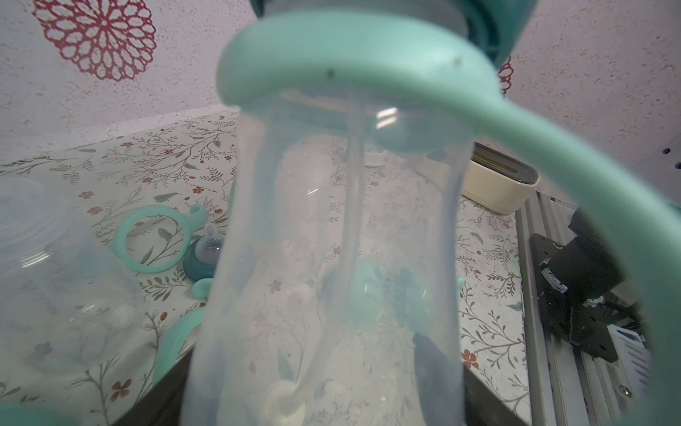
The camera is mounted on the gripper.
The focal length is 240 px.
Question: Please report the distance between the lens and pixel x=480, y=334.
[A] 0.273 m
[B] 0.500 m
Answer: A

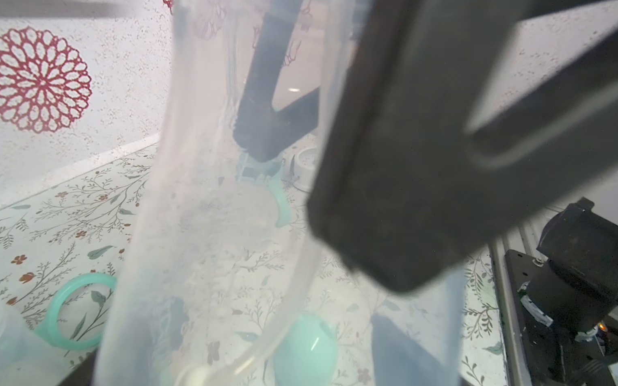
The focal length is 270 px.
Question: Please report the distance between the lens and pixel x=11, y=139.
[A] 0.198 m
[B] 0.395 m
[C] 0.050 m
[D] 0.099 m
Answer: B

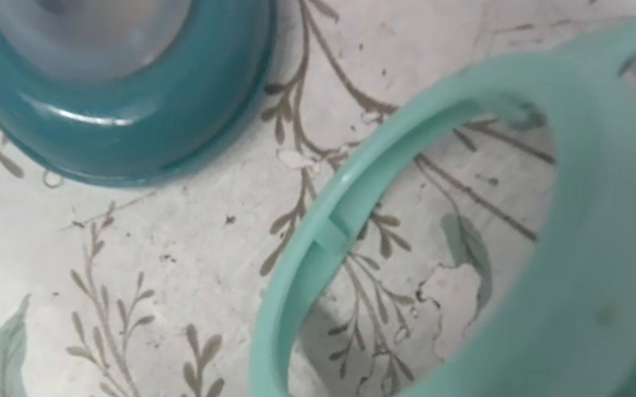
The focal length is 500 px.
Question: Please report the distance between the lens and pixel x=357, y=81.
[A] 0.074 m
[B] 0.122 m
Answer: B

